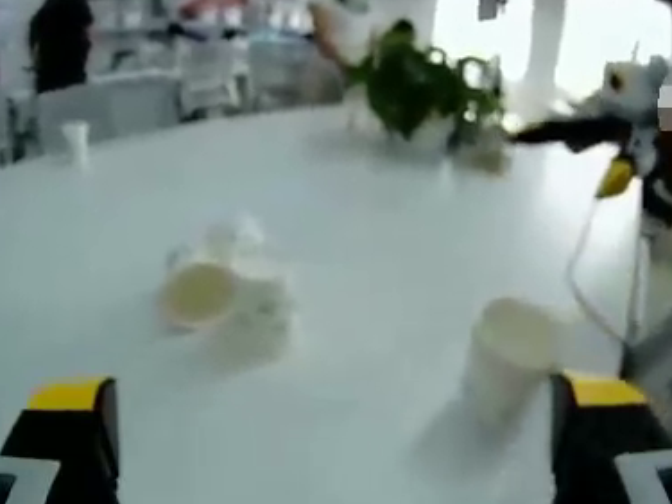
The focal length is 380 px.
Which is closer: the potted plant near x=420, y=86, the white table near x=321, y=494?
Should be the white table.

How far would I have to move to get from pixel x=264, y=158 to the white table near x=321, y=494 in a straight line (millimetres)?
Looks like 710 mm.

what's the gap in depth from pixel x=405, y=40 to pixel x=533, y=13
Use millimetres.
Roughly 3336 mm farther from the camera.

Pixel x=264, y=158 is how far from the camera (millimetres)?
It's 813 mm away.

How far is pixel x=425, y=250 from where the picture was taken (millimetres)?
Around 524 mm.

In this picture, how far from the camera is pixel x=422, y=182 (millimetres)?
I'd estimate 759 mm.

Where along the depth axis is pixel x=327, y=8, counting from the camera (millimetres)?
Somewhere near 1447 mm.

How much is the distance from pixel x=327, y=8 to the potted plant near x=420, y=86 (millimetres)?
1019 mm or so.

